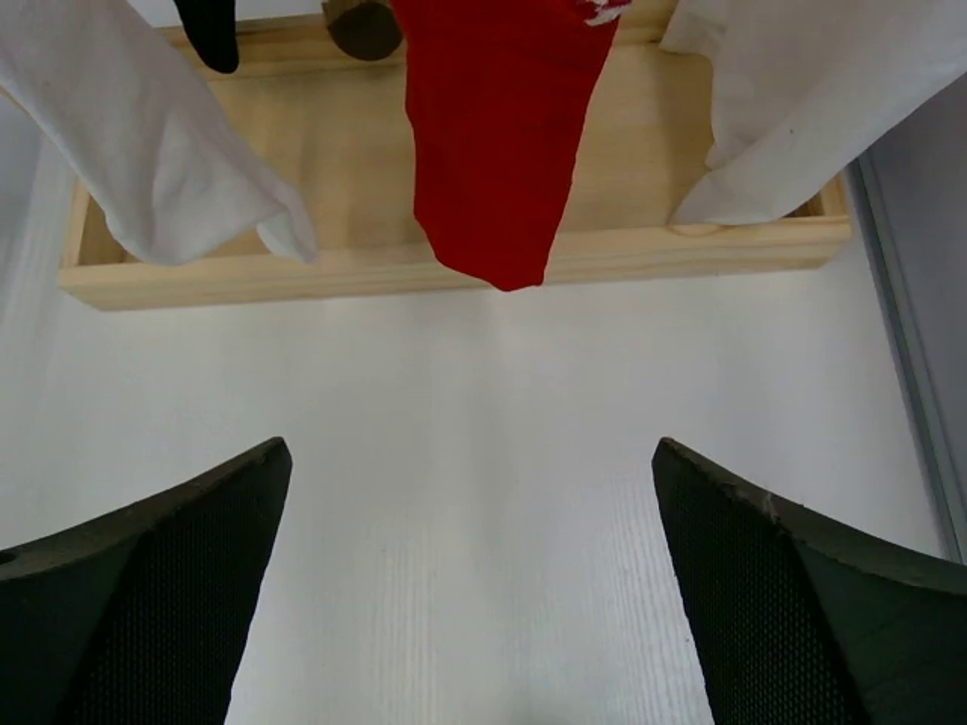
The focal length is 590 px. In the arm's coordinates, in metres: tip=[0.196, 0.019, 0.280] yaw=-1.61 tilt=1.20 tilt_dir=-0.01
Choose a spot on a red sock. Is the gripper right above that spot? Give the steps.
Red sock: pixel (502, 71)
Going straight down, the gripper lands at: (506, 525)
Offset right in the image ≈ 0.009 m
Offset up in the image ≈ 0.130 m
Image right, in the arm's axes = (cos(yaw), sin(yaw)) = (cos(-1.61), sin(-1.61)) = (-0.039, -0.999)
Image up, in the arm's axes = (-sin(yaw), cos(yaw)) = (0.999, -0.039)
Move = offset right × image right + offset up × image up = 0.009 × (-0.039, -0.999) + 0.130 × (0.999, -0.039) = (0.130, -0.014) m
New position = tip + move = (0.196, 0.019) + (0.130, -0.014) = (0.326, 0.005) m
Distance to move = √(0.130² + (-0.014)²) = 0.131 m
Lined up (within 0.02 m)? 0.131 ≥ 0.02, so no
